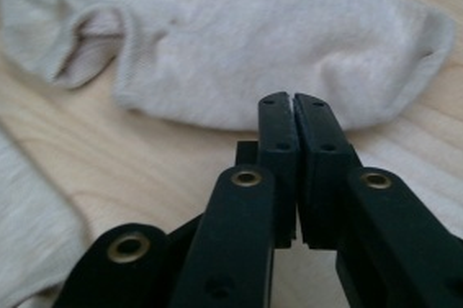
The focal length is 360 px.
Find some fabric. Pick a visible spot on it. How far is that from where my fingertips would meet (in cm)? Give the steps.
Where the fingertips would meet: at (289, 138), depth ≈ 11.2 cm
Fabric: at (224, 33), depth ≈ 12.9 cm
Forward = object depth − fingertip depth = 12.9 − 11.2 = 1.7 cm
Right of the fingertips ≈ -2.2 cm
Down from the fingertips ≈ -3.7 cm
Straight-line distance = √(forward² + right² + down²) = √(1.7² + (-2.2)² + (-3.7)²) = 4.6 cm
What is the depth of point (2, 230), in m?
0.106
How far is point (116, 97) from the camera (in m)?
0.121
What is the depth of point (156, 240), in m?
0.061
